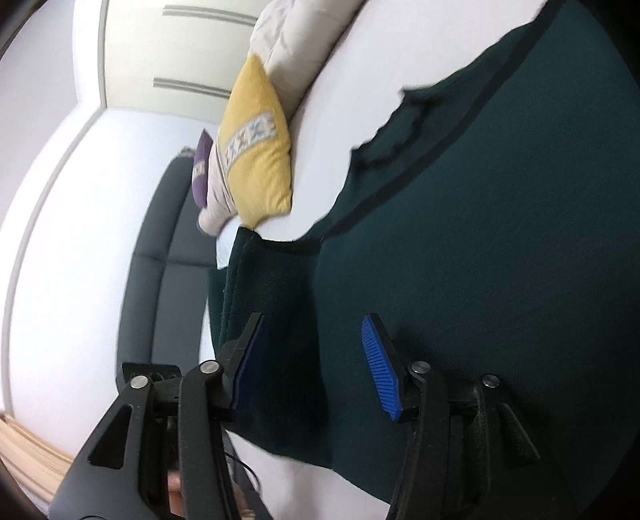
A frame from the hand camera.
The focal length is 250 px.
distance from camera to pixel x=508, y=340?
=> 92 millimetres
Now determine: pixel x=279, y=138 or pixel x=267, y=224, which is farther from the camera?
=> pixel x=267, y=224
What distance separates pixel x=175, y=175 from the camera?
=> 1608 millimetres
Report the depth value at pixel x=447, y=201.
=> 142 millimetres
